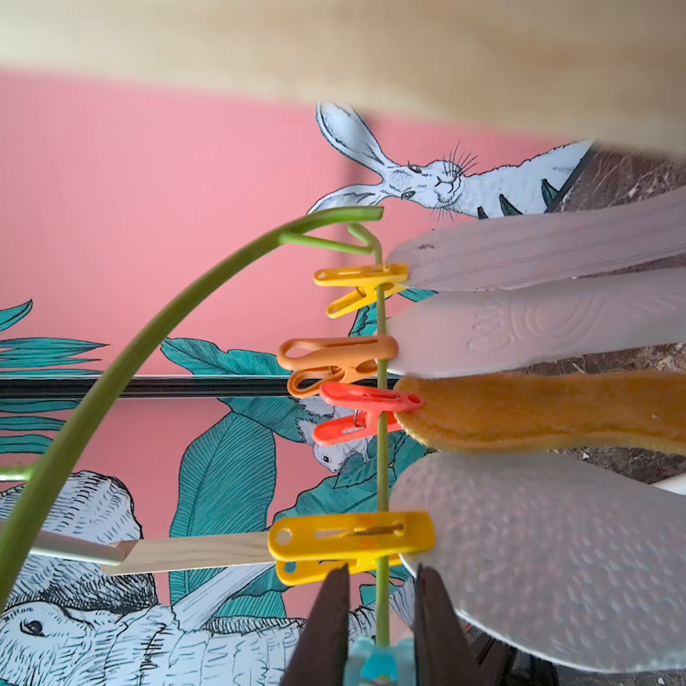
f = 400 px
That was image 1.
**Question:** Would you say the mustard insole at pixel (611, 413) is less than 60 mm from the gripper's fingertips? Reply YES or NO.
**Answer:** NO.

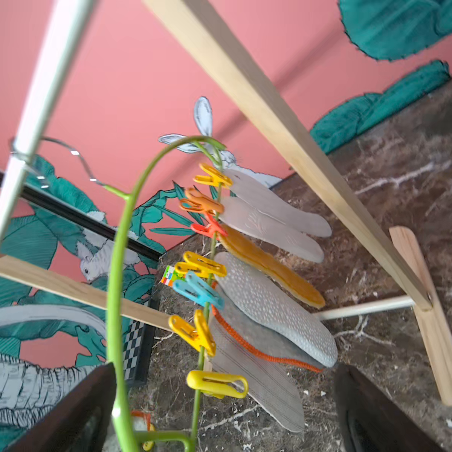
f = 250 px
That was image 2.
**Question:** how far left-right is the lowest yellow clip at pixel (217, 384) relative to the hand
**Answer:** Best guess: 5 mm to the left.

